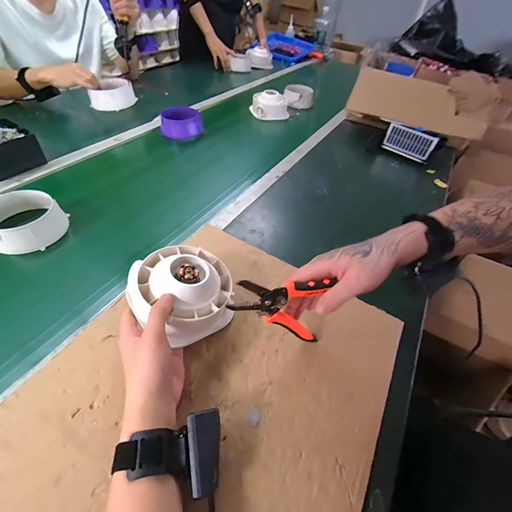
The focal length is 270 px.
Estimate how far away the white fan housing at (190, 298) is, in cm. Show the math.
Edges: (125, 295), (232, 295)
Actual size across the view: about 15.3 cm
Apparent size = 232 - 125 = 107 px
Distance from the camera = focal length * actual size / apparent size = 270 * 15.3 / 107 = 38.6 cm
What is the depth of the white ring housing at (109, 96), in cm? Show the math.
Edges: (89, 97), (137, 97)
Actual size across the view: about 14.6 cm
Apparent size = 137 - 89 = 48 px
Distance from the camera = focal length * actual size / apparent size = 270 * 14.6 / 48 = 82.1 cm
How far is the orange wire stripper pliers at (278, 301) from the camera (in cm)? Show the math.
Edges: (236, 282), (337, 282)
Actual size across the view: about 13.1 cm
Apparent size = 337 - 236 = 101 px
Distance from the camera = focal length * actual size / apparent size = 270 * 13.1 / 101 = 35.0 cm
